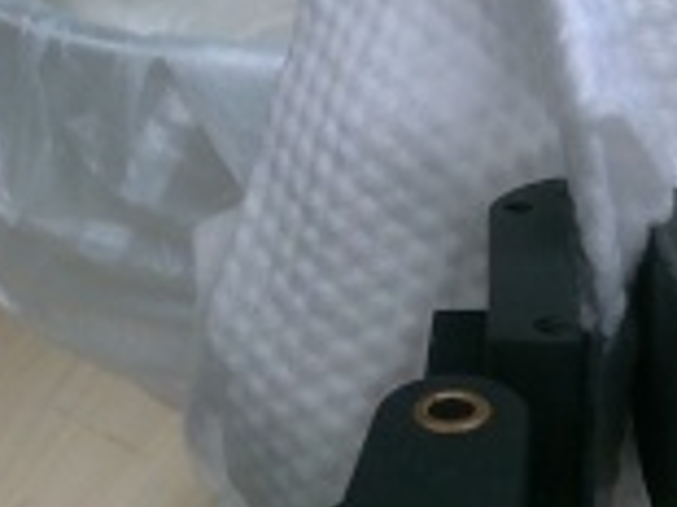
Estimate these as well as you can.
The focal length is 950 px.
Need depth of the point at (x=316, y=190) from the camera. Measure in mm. 125 millimeters.
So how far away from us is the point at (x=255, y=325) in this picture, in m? 0.132 meters.
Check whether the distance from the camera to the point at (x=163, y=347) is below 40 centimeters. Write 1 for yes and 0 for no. 1
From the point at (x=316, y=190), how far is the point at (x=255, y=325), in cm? 2.1 centimeters.
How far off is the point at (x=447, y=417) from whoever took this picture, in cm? 7.3 centimeters.
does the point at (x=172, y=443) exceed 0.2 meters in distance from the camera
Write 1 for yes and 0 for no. 1
